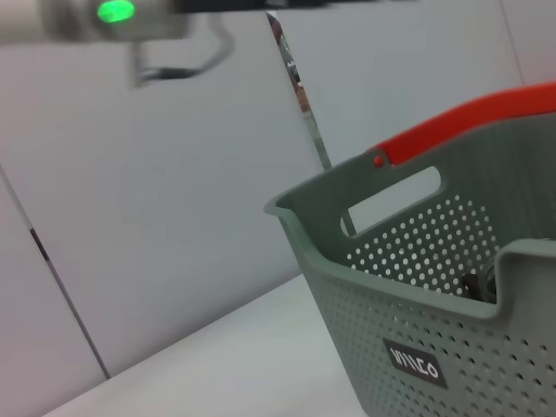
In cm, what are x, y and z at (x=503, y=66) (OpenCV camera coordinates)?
(20.9, -13.2, 60.3)

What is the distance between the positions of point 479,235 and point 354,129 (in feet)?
1.019

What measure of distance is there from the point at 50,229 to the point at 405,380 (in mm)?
581

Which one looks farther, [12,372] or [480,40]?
[12,372]

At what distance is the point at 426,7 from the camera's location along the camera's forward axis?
66.2 cm

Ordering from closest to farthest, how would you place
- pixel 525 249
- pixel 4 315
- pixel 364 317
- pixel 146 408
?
pixel 525 249, pixel 364 317, pixel 146 408, pixel 4 315

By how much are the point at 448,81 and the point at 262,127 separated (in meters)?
0.324

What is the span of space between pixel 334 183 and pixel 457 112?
0.138 metres

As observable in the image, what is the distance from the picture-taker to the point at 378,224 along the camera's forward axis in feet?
1.892

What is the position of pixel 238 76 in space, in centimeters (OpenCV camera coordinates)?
(-5.4, -18.3, 91.3)

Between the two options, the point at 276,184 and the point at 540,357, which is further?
the point at 276,184

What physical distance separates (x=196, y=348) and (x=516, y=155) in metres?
0.461

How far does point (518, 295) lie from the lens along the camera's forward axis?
10.80 inches

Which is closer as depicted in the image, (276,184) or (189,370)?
(189,370)

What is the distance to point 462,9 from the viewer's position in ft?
2.036

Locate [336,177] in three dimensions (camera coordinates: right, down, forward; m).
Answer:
(0.050, -0.027, 0.558)

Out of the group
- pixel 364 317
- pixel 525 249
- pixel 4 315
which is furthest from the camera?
pixel 4 315

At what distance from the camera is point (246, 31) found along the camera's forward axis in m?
0.910

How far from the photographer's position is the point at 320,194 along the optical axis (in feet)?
1.804

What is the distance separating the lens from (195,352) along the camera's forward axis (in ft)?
2.702

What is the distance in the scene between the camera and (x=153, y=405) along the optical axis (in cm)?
73.1

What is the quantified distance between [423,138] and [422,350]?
0.865 feet

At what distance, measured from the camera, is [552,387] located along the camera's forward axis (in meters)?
0.289
